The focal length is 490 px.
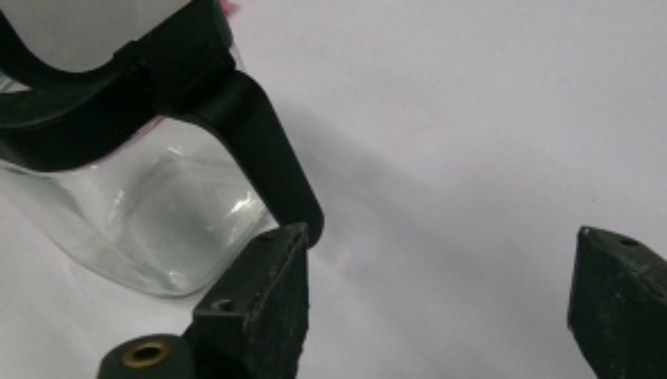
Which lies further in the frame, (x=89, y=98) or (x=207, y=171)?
(x=207, y=171)

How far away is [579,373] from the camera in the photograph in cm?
13.0

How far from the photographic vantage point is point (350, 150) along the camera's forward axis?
0.217 m

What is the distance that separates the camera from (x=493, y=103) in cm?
21.9

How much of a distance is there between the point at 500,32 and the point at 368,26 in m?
0.075

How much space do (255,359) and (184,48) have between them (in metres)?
0.084

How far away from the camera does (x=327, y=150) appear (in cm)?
22.0

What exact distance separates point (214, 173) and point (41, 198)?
0.080m

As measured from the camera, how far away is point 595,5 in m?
0.255

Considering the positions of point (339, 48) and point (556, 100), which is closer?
point (556, 100)

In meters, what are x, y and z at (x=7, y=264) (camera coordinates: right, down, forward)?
(-0.129, 0.030, 0.211)

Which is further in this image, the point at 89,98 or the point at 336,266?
the point at 336,266

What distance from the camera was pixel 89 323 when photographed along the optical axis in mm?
180

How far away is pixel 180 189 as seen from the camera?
0.217 meters

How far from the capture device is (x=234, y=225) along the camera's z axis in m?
0.197

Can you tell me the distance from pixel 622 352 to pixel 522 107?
156 millimetres

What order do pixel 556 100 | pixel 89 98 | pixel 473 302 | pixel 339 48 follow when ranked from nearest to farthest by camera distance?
pixel 89 98 → pixel 473 302 → pixel 556 100 → pixel 339 48

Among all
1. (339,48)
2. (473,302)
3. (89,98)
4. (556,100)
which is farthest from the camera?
(339,48)

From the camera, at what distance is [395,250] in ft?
0.572

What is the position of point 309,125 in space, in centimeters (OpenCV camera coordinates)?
(-1.0, -2.9, 23.5)

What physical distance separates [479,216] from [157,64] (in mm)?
116

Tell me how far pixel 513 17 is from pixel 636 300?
22.8 centimetres

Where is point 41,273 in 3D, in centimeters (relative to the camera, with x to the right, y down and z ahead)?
(-11.2, 3.3, 20.2)
